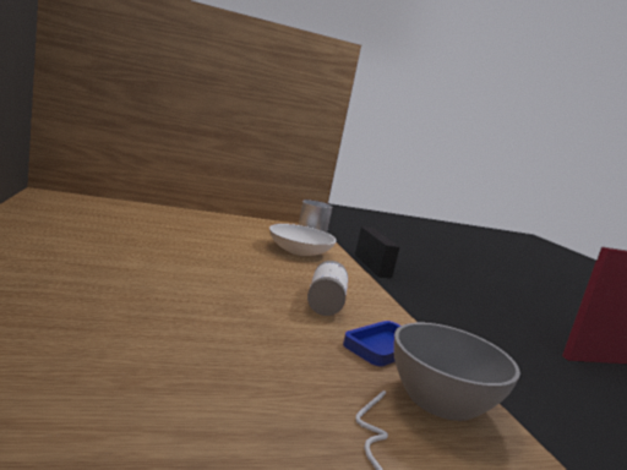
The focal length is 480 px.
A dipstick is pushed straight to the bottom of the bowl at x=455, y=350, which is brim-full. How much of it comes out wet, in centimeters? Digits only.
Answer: 6.6
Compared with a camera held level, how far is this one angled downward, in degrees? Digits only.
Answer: 14
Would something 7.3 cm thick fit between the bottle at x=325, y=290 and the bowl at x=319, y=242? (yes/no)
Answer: yes
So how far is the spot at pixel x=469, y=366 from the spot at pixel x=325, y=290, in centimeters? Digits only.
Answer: 25.4
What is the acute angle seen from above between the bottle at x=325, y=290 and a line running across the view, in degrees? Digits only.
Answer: 84
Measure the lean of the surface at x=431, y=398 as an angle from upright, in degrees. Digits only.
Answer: 29
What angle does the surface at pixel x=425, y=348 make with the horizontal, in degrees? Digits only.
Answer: 66
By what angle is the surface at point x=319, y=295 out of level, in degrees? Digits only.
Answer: 90
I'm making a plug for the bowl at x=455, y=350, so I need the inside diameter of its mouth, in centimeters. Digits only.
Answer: 14.6
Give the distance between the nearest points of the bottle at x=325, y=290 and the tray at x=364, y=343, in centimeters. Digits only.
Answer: 5.9
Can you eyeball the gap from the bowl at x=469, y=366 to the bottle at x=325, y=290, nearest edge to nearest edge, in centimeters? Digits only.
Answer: 15.5
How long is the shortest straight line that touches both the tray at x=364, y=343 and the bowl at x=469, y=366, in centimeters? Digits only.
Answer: 2.6
